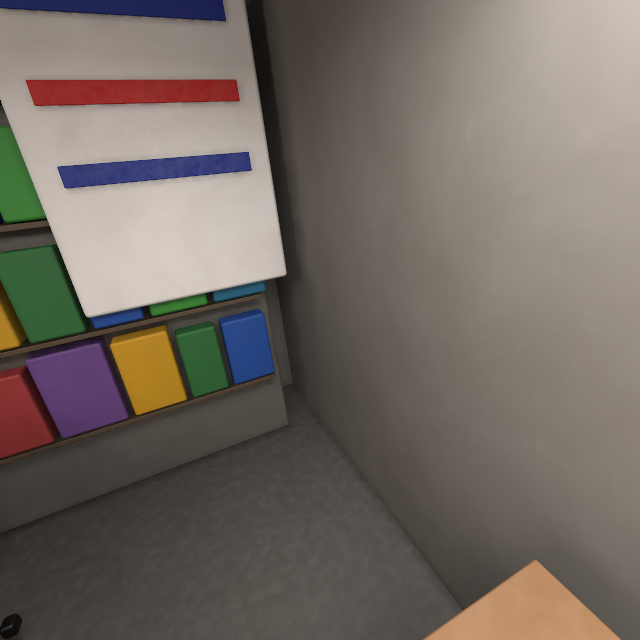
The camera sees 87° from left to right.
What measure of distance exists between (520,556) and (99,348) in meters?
1.779

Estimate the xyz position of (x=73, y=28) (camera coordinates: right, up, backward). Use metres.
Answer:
(-0.881, 1.041, -1.207)

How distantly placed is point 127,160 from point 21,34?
0.462 meters

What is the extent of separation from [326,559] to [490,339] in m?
1.228

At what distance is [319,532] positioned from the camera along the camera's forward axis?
155.8cm

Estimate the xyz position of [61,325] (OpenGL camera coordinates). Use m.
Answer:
(-1.146, -0.024, -1.497)

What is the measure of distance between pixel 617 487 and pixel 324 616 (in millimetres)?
1145

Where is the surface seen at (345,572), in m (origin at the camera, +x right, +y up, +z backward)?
(0.105, -1.035, -1.385)

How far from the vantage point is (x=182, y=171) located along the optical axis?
57.53 inches

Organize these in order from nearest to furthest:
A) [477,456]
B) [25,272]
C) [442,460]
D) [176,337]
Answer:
[477,456] → [442,460] → [25,272] → [176,337]

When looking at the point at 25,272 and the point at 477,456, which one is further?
the point at 25,272

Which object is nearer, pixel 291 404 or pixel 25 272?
pixel 25 272

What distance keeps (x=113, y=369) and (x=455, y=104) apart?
1784 millimetres

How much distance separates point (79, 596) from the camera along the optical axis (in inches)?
55.78

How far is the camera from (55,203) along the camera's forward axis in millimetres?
1328

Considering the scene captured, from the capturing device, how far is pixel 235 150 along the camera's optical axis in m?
1.532

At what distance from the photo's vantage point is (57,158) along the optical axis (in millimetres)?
1291

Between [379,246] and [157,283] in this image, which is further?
[157,283]

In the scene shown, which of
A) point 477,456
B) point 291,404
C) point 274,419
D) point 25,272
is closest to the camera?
point 477,456

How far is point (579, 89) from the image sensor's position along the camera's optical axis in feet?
1.703

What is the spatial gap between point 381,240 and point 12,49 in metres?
1.426

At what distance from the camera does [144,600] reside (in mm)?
1373

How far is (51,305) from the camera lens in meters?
1.461
